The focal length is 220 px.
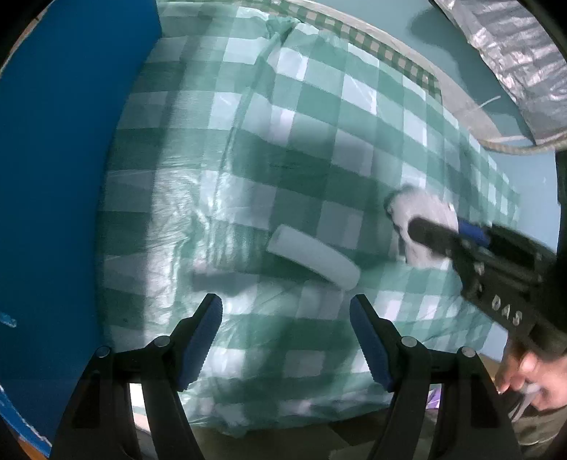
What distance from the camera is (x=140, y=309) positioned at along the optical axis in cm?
12.5

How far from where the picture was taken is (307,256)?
0.14 meters

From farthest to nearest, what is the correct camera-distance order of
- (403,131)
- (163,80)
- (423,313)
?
(423,313)
(403,131)
(163,80)

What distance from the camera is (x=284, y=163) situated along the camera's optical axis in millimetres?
145

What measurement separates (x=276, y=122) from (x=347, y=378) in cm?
23.2

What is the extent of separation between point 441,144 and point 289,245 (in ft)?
0.68

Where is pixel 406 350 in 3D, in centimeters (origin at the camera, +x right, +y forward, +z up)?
(4.5, 6.4, -4.4)

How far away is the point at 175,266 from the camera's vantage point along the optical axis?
0.431 feet

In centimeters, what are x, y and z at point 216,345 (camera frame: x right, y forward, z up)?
(-4.9, 14.1, -8.3)

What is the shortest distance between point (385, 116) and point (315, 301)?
17.0 cm

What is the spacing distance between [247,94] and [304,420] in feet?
0.98

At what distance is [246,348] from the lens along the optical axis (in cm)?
14.7

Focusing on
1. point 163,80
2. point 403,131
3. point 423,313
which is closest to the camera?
point 163,80

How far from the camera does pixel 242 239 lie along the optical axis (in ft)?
0.46

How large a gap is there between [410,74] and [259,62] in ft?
2.51

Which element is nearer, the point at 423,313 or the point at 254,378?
the point at 254,378

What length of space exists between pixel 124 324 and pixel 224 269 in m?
0.09

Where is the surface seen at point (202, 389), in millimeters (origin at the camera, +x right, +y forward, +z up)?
(-67, 139, -130)

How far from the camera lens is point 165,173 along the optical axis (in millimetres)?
125

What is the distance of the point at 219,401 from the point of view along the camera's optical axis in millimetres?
141

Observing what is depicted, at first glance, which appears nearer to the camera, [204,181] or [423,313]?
[204,181]

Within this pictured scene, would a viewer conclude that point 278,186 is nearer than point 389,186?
Yes

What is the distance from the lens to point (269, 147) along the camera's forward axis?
0.14 metres
